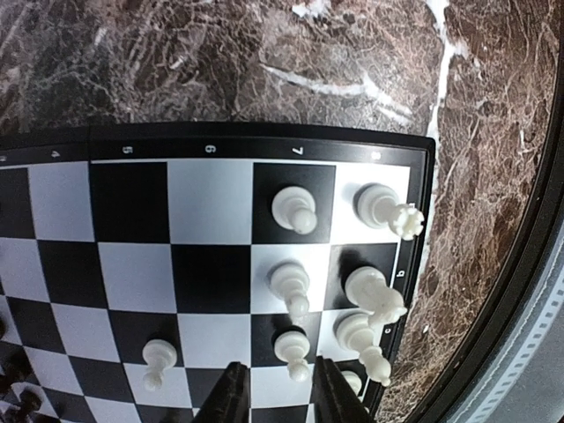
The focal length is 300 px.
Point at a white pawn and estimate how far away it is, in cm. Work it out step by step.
Pixel: (293, 203)
Edges: (294, 186), (294, 231)
Size in pixels = 231 − 186 = 45 px
Real size ≈ 1.6 cm
Depth = focal length × real size ÷ size in pixels = 300 × 1.6 ÷ 45 = 10.7 cm
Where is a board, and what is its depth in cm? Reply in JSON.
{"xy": [142, 235], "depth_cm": 11.0}
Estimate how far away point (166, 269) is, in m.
0.114
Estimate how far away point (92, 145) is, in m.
0.099
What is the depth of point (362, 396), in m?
0.146
